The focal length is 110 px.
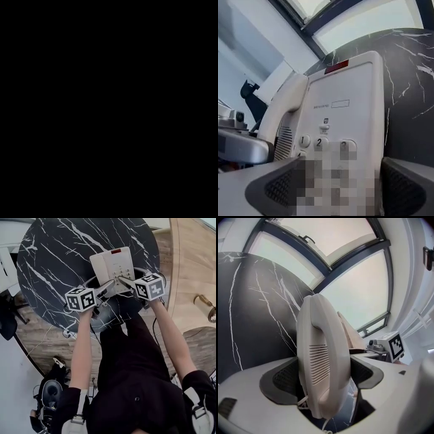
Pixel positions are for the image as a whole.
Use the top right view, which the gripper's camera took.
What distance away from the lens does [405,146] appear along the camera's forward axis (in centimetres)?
9.7

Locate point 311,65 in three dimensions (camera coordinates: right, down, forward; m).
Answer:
(-0.136, -0.388, 0.981)

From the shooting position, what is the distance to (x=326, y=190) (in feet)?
0.27

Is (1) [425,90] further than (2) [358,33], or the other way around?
(2) [358,33]

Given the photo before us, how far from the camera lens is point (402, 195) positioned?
4.9 centimetres

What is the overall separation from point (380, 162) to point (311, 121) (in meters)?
0.08

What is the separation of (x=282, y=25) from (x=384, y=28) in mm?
788

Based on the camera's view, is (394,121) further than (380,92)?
Yes

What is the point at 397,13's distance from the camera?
1.388ft

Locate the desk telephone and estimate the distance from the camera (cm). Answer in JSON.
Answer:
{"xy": [345, 105], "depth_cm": 10.1}

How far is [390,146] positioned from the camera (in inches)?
4.31

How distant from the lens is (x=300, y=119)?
126 mm

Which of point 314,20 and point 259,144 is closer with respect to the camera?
point 259,144

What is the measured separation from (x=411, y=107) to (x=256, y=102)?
1655 millimetres

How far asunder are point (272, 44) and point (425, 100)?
979mm

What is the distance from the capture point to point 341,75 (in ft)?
0.37

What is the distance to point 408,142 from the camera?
9.8cm

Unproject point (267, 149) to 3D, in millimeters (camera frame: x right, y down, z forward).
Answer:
(-59, 41, 105)
